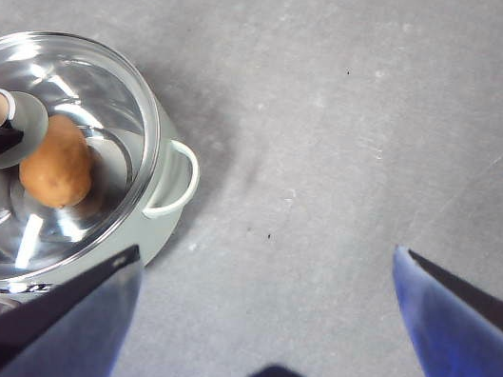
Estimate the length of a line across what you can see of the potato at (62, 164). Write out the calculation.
Real span ≈ 7.8 cm
Opposite edges: (39, 202), (82, 133)
Apparent span = √((82 - 39)² + (202 - 133)²) = 81 px
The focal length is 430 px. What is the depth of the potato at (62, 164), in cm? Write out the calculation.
Distance = focal length · real span / apparent span = 430 · 7.8 / 81 = 41.4 cm
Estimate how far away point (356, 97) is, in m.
0.540
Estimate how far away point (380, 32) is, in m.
0.574
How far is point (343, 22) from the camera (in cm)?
58.2
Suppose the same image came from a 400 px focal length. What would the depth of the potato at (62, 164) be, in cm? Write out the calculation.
Distance = focal length · real span / apparent span = 400 · 7.8 / 81 = 38.5 cm
